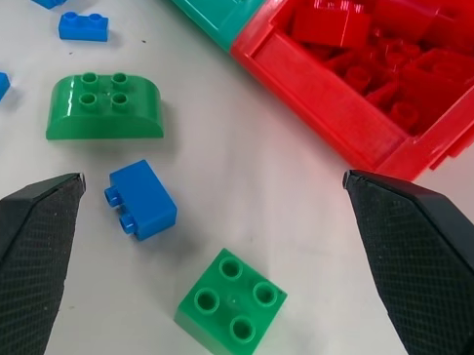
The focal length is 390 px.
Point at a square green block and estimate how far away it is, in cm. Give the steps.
Pixel: (231, 307)
Edge pixels: (203, 345), (259, 274)
Apparent span = sqrt((259 - 203)**2 + (345 - 274)**2) = 90 px
True span ~ 3.5 cm
Depth = focal length * true span / apparent span = 390 * 3.5 / 90 = 15.2 cm
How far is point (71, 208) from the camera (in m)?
0.093
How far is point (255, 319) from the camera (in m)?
0.144
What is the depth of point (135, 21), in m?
0.280
